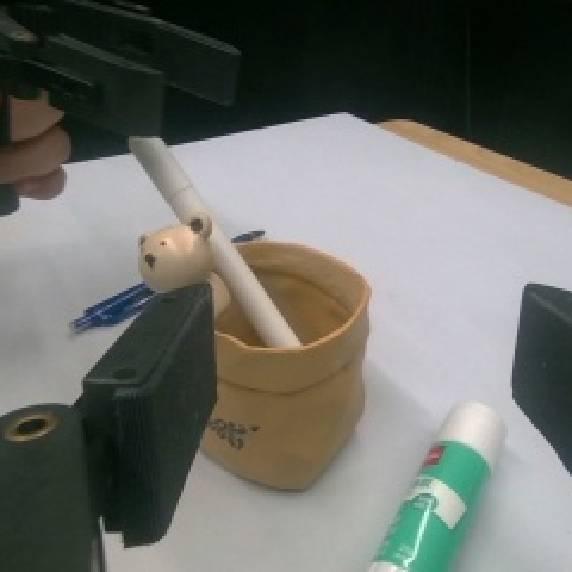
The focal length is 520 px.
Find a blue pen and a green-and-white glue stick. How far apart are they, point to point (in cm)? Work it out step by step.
Blue pen: at (115, 301), depth ≈ 30.8 cm
Green-and-white glue stick: at (437, 489), depth ≈ 18.6 cm
Gap in the image plane ≈ 17.4 cm
Depth gap = 30.8 - 18.6 = 12.2 cm
Distance = √(gap in the image plane² + depth gap²) = √(17.4² + 12.2²) = 21.3 cm
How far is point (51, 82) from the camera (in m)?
0.173
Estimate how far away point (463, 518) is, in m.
0.181
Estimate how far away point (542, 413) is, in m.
0.090
